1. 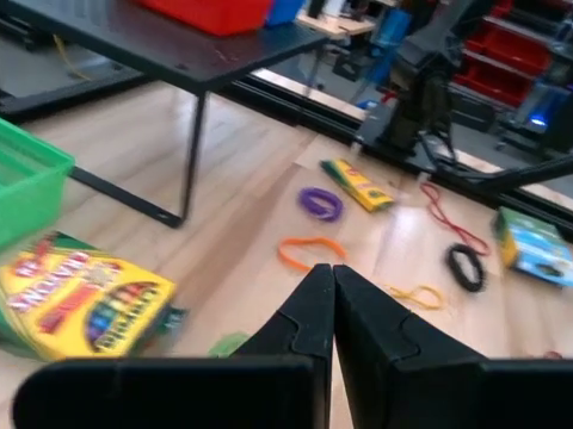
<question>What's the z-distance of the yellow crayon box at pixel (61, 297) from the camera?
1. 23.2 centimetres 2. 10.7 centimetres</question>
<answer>1</answer>
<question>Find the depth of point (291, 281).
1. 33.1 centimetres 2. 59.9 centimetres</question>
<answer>1</answer>
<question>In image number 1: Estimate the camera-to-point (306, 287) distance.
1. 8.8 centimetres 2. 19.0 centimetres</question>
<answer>1</answer>
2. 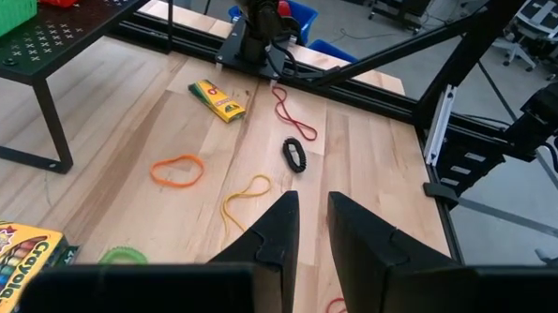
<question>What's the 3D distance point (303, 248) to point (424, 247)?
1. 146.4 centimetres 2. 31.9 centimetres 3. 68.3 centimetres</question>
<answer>2</answer>
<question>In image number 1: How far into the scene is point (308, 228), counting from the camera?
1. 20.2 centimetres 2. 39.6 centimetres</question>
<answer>2</answer>
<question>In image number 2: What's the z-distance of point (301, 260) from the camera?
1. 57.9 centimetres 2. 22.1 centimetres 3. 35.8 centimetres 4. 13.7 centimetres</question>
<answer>3</answer>
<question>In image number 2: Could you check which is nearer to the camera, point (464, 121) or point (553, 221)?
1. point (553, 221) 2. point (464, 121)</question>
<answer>2</answer>
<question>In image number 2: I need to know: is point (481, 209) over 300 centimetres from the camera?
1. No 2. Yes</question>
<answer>1</answer>
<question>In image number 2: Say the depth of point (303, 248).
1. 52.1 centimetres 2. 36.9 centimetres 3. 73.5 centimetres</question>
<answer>2</answer>
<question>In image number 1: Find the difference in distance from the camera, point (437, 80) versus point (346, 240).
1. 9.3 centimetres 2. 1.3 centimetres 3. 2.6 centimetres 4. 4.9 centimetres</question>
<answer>1</answer>
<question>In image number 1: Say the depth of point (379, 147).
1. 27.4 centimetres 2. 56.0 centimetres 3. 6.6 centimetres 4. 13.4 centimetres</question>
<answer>2</answer>
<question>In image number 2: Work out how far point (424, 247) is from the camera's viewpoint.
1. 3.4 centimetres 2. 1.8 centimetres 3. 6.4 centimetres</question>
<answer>3</answer>
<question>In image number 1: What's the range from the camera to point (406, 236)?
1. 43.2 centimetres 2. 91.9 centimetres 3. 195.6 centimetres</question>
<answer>1</answer>
